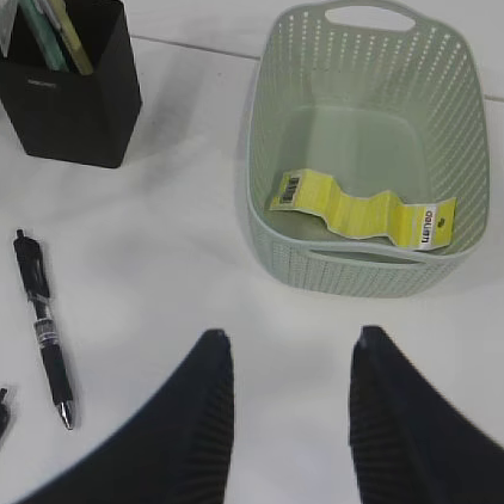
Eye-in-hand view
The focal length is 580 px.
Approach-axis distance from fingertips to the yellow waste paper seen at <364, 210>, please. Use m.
0.307 m
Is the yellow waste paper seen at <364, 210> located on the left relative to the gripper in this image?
No
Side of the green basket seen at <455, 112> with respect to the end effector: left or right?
Right
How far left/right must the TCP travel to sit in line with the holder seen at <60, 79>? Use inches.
Left by 5.6 in
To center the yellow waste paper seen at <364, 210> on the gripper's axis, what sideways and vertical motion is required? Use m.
Right by 0.063 m / down by 0.103 m
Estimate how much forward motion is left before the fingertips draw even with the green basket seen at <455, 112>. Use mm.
333 mm
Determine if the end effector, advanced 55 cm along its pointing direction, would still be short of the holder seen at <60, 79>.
No
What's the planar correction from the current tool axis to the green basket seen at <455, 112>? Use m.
Right by 0.131 m / down by 0.035 m
